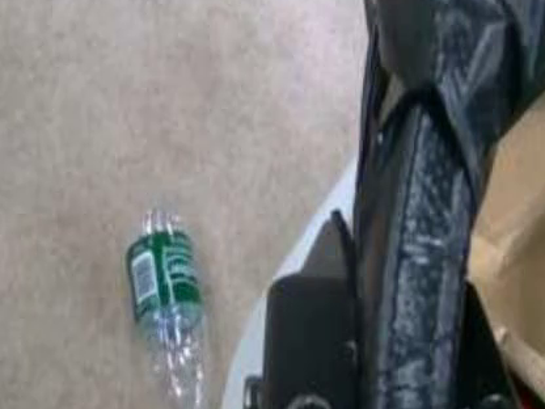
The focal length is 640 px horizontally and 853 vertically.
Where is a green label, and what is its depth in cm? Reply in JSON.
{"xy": [161, 257], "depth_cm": 55.6}
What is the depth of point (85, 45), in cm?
69.8
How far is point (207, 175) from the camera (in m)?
0.690
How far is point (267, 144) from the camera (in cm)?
74.4
